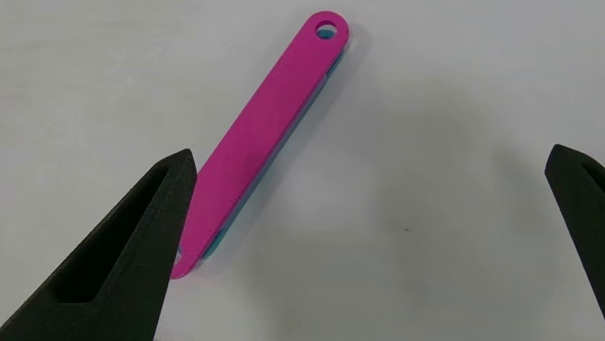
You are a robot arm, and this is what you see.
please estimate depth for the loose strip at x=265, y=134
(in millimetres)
approx. 189 mm
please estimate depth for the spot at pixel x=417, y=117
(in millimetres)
approx. 198 mm
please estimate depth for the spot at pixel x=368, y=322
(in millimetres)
approx. 176 mm
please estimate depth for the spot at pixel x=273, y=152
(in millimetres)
approx. 190 mm
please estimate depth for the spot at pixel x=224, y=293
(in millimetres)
approx. 184 mm
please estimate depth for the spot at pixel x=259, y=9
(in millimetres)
approx. 220 mm
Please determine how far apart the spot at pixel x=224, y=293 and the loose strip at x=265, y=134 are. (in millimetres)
approx. 66 mm
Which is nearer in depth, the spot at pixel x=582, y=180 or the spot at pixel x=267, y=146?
the spot at pixel x=582, y=180
